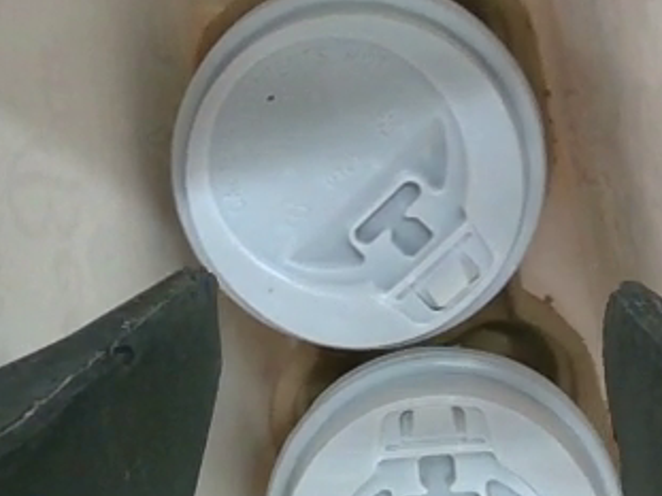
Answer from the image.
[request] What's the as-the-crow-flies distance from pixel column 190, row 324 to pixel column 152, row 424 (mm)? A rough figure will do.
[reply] 20mm.
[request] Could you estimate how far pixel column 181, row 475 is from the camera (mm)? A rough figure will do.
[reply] 135mm.
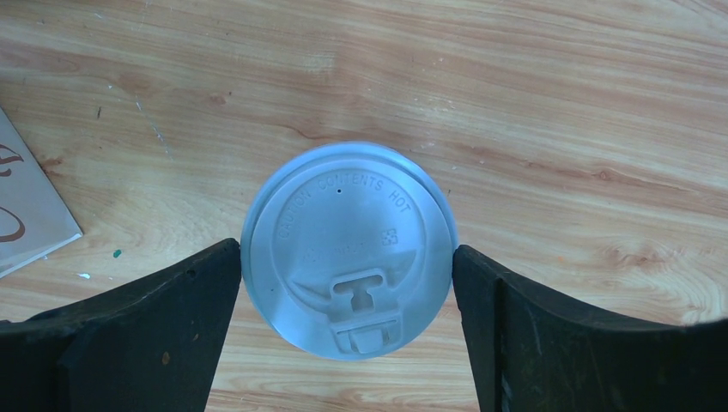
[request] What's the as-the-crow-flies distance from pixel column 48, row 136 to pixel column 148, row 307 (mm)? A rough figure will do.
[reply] 206mm.
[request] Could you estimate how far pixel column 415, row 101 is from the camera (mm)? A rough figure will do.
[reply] 237mm.
